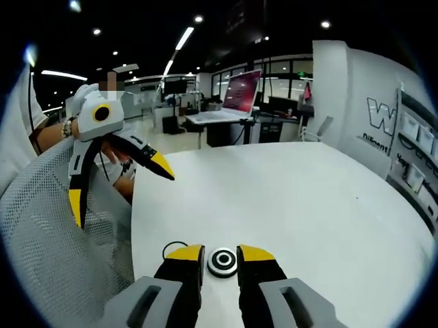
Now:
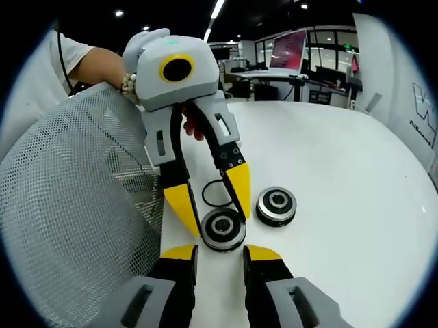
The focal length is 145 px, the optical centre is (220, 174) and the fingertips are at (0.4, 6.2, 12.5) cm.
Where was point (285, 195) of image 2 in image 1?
[229, 254]
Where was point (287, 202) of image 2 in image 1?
[231, 260]
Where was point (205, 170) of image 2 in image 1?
[164, 225]
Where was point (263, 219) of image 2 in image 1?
[214, 274]
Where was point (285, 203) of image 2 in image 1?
[229, 260]
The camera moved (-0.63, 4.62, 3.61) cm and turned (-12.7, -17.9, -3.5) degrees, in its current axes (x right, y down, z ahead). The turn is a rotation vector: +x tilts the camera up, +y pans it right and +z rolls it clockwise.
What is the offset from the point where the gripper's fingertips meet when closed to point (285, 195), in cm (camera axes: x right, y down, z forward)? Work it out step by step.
Match in image 1: (229, 254)
Lens distortion: too large to triangulate
Depth ≈ 14.0 cm
Right of the camera ≈ 6.7 cm
Down from the camera ≈ 2.2 cm
From the fingertips = (right, down, depth) - fingertips = (6.7, 2.2, 14.0) - (0.4, 6.2, 12.5) = (6.3, -4.0, 1.5) cm
Would closing now pinch that exact spot? no
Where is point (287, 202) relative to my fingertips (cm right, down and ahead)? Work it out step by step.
Match in image 1: (231, 260)
Lens distortion: too large to triangulate
Depth ≈ 13.3 cm
Right of the camera ≈ 6.6 cm
Down from the camera ≈ 2.8 cm
From the fingertips = (right, down, depth) - fingertips = (6.6, 2.8, 13.3) - (0.4, 6.2, 12.5) = (6.2, -3.4, 0.8) cm
Would closing now pinch that exact spot? no
